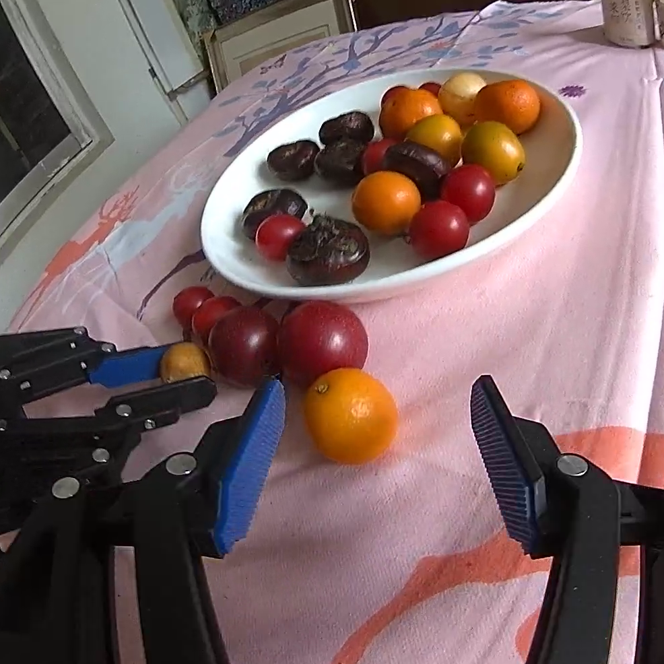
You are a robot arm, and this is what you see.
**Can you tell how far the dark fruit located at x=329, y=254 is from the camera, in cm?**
20.6 cm

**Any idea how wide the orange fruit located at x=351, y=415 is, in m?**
0.034 m

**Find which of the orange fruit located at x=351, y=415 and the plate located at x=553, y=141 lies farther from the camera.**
the plate

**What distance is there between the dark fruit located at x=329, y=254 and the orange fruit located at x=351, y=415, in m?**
0.090 m

